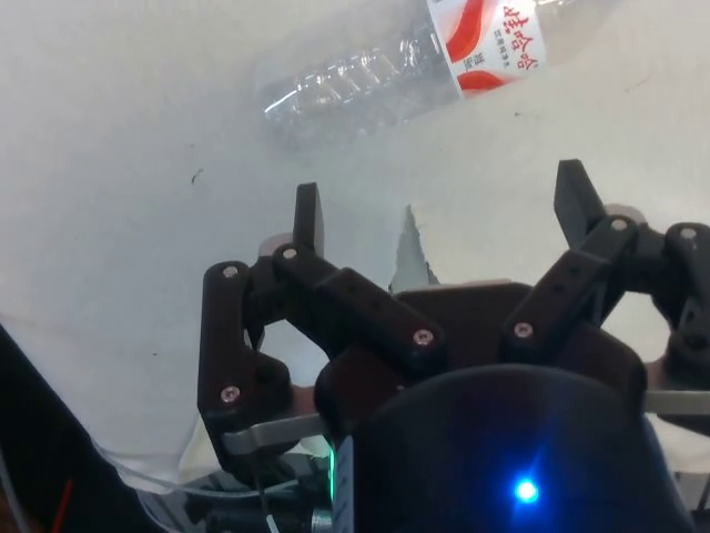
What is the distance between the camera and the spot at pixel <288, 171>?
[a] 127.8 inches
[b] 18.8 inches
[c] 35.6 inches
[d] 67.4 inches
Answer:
b
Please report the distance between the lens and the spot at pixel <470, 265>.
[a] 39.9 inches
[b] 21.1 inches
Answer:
b
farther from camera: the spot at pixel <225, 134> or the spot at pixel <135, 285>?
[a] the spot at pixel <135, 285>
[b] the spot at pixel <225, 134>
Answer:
a
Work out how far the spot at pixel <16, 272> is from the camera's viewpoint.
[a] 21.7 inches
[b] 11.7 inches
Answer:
a
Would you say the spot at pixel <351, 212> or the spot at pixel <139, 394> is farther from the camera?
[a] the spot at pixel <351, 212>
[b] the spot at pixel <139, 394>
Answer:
b
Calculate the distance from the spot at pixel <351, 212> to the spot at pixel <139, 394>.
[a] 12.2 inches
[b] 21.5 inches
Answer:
a
